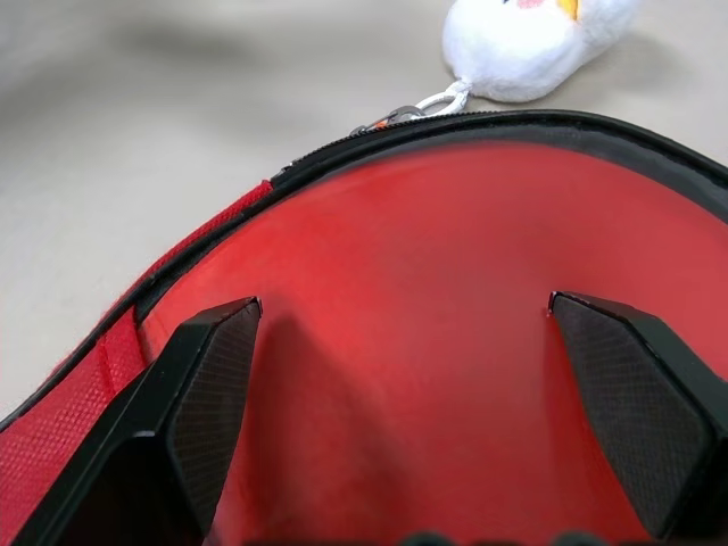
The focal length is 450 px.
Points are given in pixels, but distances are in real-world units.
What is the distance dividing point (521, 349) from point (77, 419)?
0.314 feet

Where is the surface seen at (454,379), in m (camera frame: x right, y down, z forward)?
(0.021, 0.023, 0.097)

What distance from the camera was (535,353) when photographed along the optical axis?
9.9 cm

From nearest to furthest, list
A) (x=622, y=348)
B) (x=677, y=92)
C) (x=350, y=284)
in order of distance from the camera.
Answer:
(x=622, y=348)
(x=350, y=284)
(x=677, y=92)

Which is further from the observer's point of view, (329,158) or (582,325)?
(329,158)

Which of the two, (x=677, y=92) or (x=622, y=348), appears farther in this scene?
(x=677, y=92)

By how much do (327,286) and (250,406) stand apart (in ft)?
0.11

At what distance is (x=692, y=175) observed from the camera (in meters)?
0.12

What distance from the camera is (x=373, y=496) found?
0.09 meters

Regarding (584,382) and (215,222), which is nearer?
(584,382)

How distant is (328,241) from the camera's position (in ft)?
0.38

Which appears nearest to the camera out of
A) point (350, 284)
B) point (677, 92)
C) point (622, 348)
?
point (622, 348)

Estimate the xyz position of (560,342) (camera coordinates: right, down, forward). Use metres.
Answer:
(0.045, 0.015, 0.099)

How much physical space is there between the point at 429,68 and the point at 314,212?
0.11 m

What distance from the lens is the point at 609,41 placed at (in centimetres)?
17.1

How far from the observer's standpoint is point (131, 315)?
0.11 meters

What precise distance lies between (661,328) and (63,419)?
0.12 m

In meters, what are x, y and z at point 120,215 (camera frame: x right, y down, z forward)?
(-0.086, -0.021, 0.161)

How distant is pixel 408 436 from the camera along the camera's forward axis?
9.2cm

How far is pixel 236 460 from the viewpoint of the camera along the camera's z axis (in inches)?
3.65

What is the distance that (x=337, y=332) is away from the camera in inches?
4.11

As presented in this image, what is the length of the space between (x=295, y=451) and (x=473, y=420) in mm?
37
